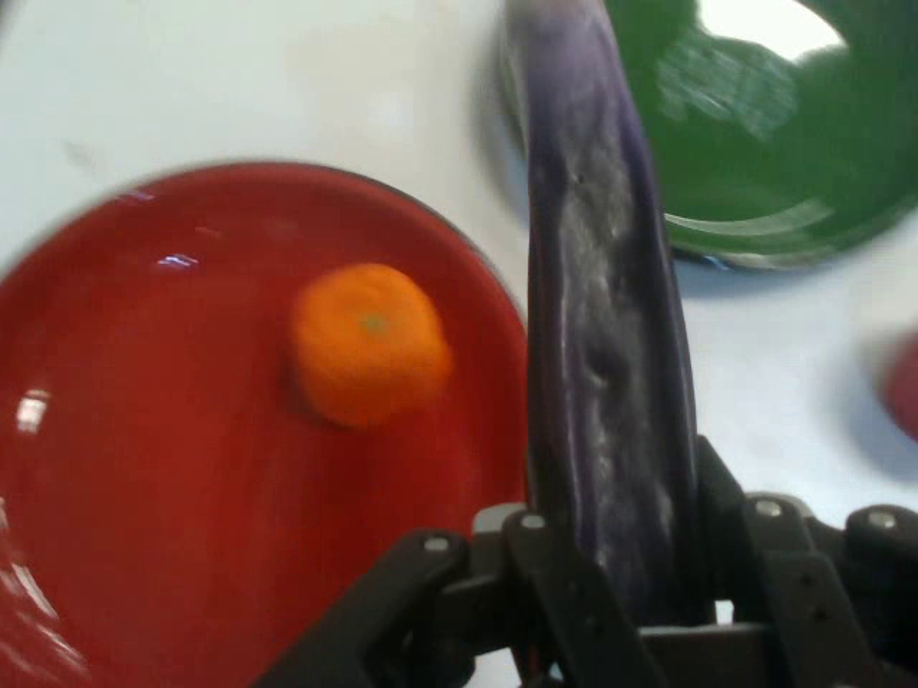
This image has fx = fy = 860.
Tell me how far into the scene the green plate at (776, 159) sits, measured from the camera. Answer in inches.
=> ~16.5in
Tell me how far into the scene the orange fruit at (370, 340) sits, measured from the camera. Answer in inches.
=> ~13.1in
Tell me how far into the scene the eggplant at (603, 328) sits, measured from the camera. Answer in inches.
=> ~6.7in
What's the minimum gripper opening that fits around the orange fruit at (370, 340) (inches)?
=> ~2.4in
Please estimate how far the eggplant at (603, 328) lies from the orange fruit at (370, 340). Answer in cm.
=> ~17.5cm
